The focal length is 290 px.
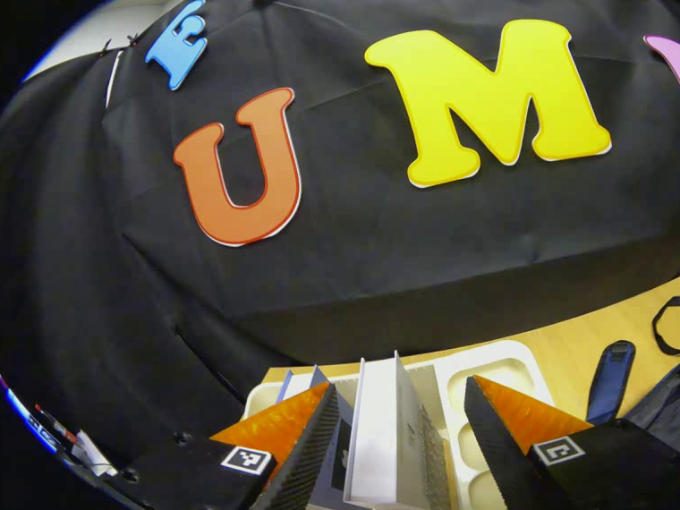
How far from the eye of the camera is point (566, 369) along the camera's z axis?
0.990 ft

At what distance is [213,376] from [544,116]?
99.8cm

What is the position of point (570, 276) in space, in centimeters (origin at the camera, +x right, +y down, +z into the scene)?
(38.9, 4.2, 36.5)

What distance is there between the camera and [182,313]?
638 mm

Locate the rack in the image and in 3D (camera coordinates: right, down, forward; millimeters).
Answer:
(497,361), at (150, 121, 227)

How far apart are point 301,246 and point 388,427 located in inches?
14.61

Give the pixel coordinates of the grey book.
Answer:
(332, 471)

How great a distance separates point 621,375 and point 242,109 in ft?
2.60

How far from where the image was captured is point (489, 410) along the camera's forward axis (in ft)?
0.29

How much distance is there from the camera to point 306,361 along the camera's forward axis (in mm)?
597

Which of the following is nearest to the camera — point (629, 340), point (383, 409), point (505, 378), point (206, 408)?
point (383, 409)

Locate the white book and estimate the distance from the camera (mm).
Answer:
(390,445), 138 mm

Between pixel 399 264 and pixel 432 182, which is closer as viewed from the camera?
pixel 432 182

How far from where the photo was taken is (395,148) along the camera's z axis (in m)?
0.39

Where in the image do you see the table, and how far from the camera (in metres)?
(618, 324), 0.315 metres

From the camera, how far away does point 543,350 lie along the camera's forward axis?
14.34 inches

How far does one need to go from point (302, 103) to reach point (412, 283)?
38.3 centimetres

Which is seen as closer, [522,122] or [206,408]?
[522,122]

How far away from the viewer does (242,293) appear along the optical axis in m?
0.56

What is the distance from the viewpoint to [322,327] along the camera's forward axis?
21.02 inches

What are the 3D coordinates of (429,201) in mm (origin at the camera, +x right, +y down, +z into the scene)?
(131, -92, 402)
